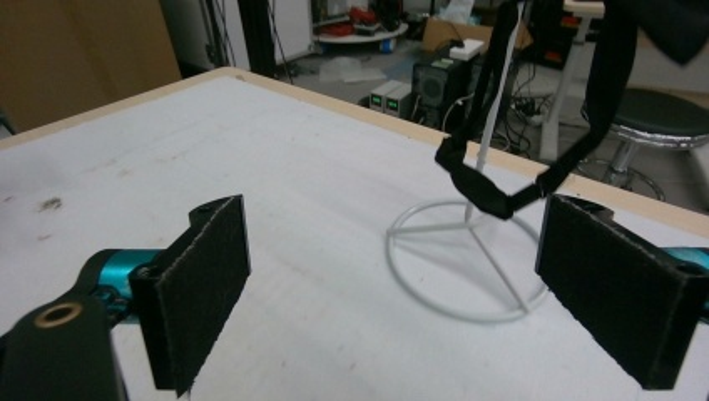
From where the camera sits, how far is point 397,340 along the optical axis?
248mm

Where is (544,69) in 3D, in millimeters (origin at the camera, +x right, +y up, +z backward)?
(1372, 944, -2605)

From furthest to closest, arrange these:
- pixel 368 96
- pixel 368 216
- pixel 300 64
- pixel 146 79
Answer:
pixel 300 64
pixel 368 96
pixel 146 79
pixel 368 216

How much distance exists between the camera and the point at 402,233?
0.329m

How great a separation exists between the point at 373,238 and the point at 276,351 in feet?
0.421

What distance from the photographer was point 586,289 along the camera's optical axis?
0.275 feet

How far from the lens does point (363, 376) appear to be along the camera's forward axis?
229 mm

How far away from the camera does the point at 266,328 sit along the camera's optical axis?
257 millimetres

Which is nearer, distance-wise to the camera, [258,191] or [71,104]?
[258,191]

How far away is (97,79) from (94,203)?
5.448 ft

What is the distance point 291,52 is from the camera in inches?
104.01

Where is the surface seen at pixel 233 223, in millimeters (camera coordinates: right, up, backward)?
(-31, -6, -92)

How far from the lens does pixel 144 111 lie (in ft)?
1.822

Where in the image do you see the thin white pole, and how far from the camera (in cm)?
(492,117), 24.3 cm

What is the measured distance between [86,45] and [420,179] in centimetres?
182.2

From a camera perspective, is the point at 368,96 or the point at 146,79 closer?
the point at 146,79

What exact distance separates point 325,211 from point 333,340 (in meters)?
0.139

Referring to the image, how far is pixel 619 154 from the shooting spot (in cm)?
124.6

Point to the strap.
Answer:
(606, 97)
